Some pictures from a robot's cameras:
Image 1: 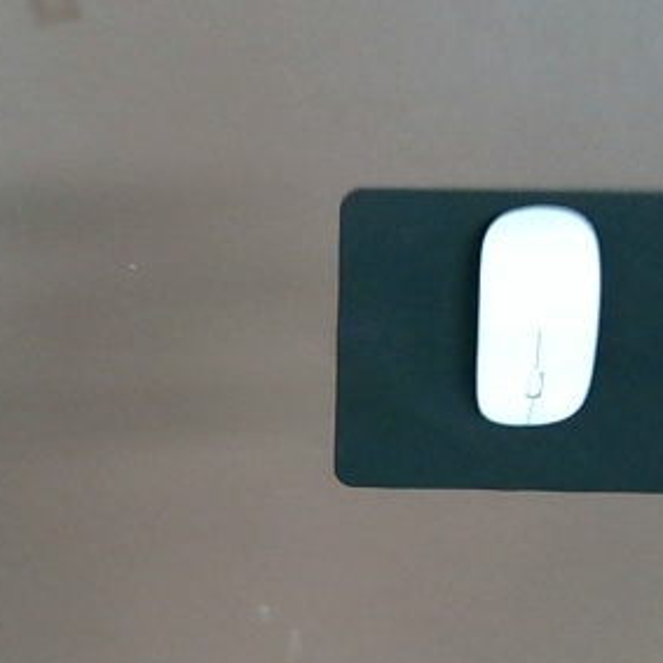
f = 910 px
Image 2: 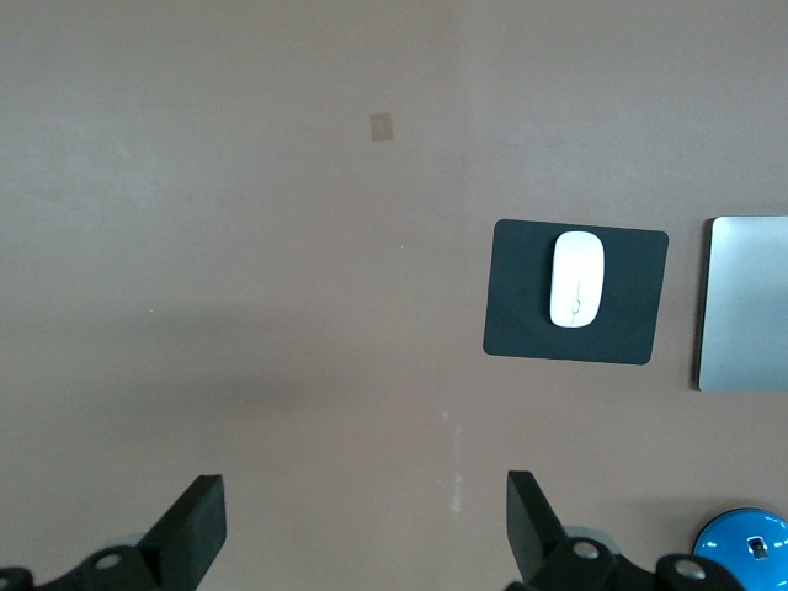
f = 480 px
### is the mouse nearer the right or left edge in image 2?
right

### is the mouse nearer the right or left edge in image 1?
right

